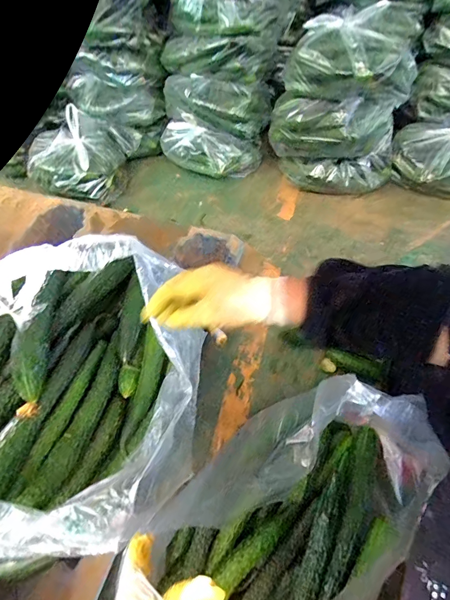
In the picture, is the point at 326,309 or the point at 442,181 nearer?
the point at 326,309

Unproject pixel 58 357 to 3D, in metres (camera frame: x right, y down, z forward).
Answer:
(-0.246, 0.085, 0.528)

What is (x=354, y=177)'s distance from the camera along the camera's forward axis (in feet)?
3.727

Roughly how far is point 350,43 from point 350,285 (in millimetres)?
882

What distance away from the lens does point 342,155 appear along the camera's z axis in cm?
107.6

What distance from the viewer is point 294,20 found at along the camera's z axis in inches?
47.73

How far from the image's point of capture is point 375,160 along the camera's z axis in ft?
3.694

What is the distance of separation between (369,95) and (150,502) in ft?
3.649

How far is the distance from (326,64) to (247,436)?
0.936 m

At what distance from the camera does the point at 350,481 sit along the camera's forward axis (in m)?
0.561

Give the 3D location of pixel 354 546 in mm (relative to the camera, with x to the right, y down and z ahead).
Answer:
(186, 355, 514)

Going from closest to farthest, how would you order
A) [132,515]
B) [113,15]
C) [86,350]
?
[132,515]
[86,350]
[113,15]

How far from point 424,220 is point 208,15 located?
88.1cm

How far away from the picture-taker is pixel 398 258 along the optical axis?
0.966 metres

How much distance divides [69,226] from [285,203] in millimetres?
674

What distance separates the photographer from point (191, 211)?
123.6 cm

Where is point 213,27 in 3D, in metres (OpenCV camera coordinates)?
(-0.034, -0.797, 1.044)

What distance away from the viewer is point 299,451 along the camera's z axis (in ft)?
1.596

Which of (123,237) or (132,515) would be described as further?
(123,237)

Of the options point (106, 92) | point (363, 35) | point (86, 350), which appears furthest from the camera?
point (106, 92)

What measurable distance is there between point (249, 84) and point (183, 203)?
1.441 ft

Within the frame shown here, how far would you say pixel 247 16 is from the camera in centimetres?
102.5
